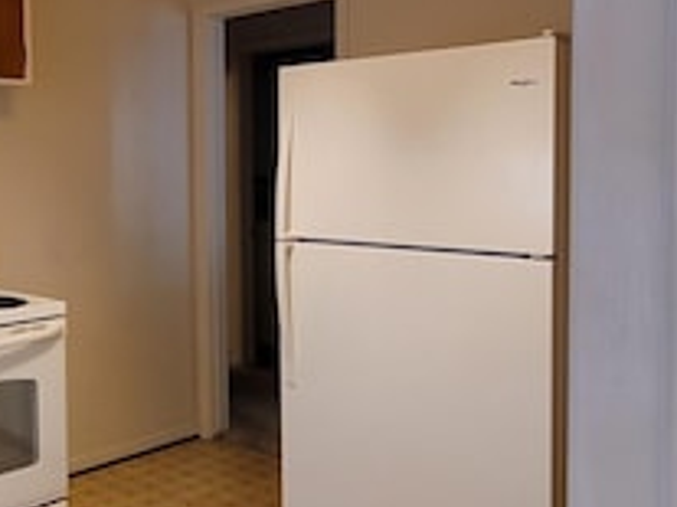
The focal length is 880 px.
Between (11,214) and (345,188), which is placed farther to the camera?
(11,214)

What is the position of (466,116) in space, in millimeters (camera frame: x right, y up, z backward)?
(286, 345, -2330)

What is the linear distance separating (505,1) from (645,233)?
2.68m

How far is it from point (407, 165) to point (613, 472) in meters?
1.87

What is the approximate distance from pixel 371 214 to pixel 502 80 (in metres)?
0.48

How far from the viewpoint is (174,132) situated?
3804 millimetres

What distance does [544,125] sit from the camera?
7.35ft

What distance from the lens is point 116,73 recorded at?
3.50 meters

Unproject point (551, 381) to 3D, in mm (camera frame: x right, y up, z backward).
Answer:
(458, -292, -2323)

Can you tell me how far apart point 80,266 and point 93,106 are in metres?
0.66

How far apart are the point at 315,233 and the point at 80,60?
1.38 meters

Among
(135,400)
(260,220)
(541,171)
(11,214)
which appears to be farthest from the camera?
(260,220)

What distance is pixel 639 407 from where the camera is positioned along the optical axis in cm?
57

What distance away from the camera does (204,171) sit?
3896mm

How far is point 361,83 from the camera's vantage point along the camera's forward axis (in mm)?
2471

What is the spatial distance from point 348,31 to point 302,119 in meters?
0.93

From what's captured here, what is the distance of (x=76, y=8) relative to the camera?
3294mm

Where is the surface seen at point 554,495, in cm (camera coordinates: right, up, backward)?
(47, -57, -238)

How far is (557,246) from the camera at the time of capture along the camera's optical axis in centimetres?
230

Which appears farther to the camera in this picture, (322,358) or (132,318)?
(132,318)

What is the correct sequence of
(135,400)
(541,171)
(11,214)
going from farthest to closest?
(135,400) > (11,214) > (541,171)

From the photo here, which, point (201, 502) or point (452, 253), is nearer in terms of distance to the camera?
point (452, 253)

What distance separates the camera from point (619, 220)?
561 mm
